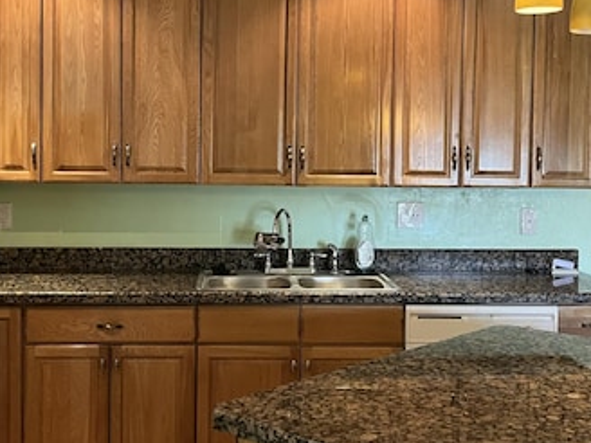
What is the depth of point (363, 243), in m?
3.529
